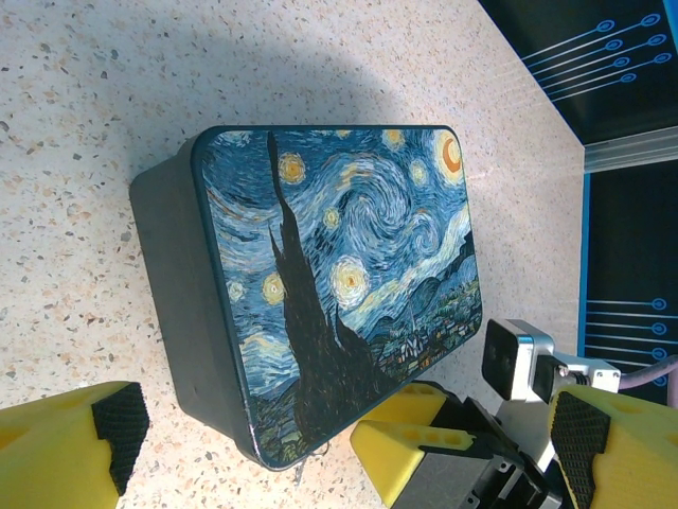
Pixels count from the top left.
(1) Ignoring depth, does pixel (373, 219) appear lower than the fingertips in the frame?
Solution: No
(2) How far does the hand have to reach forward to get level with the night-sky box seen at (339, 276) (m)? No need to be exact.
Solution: 0.09 meters
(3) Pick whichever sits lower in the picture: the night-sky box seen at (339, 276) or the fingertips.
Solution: The fingertips
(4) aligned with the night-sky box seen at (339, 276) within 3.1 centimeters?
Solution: Yes
